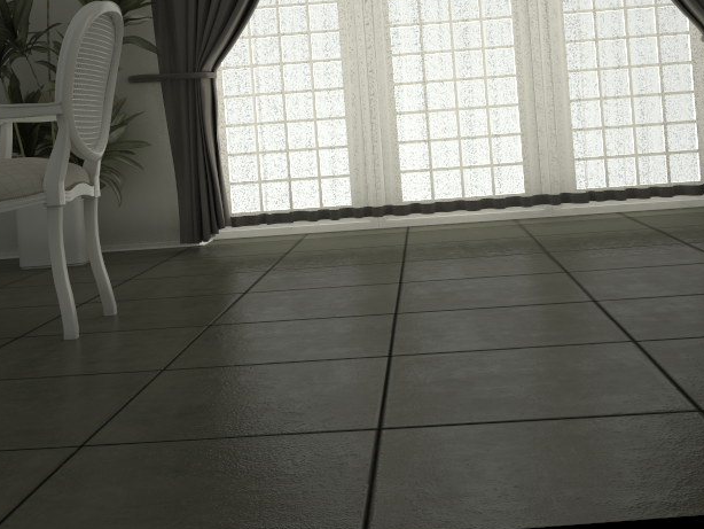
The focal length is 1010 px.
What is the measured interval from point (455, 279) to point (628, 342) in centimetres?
127

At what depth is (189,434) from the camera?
209cm

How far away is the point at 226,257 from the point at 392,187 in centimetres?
104

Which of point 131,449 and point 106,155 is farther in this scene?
point 106,155

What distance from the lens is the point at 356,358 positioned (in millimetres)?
2636

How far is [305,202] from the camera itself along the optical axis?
220 inches

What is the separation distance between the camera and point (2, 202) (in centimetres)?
311

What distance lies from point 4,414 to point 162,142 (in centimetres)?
346

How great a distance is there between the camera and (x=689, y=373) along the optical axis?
224cm

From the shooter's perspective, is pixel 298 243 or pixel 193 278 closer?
pixel 193 278

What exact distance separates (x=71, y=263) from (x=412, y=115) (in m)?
1.95

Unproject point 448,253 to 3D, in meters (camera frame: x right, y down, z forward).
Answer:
(0.43, -0.05, 4.57)

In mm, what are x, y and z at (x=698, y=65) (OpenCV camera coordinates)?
(1859, -1053, 5305)

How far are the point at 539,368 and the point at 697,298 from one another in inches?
36.2

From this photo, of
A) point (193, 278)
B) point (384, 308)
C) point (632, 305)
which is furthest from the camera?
point (193, 278)

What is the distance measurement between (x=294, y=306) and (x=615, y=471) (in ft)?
6.22

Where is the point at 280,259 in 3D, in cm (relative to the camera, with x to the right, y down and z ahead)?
(-33, -2, 479)

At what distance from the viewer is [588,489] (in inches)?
63.9

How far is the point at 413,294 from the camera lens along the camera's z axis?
139 inches

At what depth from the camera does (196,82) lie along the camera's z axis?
5270mm

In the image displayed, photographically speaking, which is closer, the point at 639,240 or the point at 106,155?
the point at 639,240

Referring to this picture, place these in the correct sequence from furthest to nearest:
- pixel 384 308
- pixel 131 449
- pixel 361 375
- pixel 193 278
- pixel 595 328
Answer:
1. pixel 193 278
2. pixel 384 308
3. pixel 595 328
4. pixel 361 375
5. pixel 131 449

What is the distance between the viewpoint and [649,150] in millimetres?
5469
